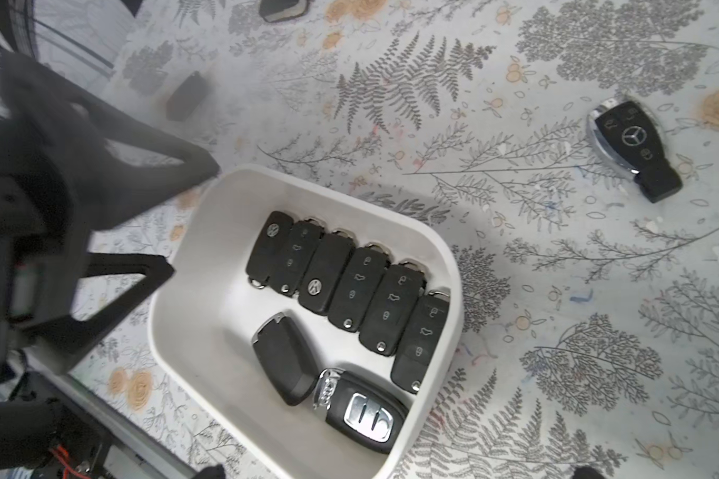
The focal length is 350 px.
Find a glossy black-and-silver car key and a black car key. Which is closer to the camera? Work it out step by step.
Glossy black-and-silver car key: pixel (277, 226), depth ≈ 32.3 cm
Black car key: pixel (400, 288), depth ≈ 26.0 cm
Compare the depths: 26.0 < 32.3
Closer to the camera: black car key
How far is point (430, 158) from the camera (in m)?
0.300
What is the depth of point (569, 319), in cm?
22.9
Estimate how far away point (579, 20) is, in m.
0.277
